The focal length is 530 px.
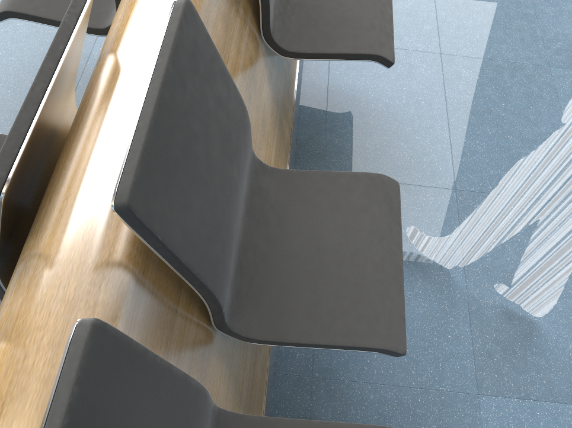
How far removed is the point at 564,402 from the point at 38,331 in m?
1.48

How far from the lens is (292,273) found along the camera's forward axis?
4.19 ft

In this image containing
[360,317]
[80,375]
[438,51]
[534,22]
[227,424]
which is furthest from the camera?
[534,22]

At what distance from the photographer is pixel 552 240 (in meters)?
1.41

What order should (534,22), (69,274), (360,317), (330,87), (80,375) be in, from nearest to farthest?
(80,375)
(69,274)
(360,317)
(330,87)
(534,22)

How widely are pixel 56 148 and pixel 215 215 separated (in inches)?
17.9

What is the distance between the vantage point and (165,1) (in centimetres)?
116

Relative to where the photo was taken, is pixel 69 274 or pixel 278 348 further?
pixel 278 348

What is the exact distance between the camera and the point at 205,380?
109 cm

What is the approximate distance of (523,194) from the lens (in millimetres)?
1348

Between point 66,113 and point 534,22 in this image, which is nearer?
point 66,113

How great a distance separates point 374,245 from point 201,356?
1.65 ft

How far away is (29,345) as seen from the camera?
0.74m

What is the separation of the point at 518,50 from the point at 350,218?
1563mm

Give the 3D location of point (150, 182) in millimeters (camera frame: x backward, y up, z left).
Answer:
(-812, 49, 210)

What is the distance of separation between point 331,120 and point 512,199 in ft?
2.85

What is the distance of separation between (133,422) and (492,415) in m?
1.17

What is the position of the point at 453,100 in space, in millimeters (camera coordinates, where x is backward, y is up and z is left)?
(-2185, 472, -693)

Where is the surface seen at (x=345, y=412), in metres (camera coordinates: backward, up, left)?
(-1.49, -0.56, -0.17)

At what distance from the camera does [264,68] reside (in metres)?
1.68

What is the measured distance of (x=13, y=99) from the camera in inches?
78.8

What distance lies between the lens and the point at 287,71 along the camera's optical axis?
77.3 inches

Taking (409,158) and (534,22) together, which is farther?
(534,22)
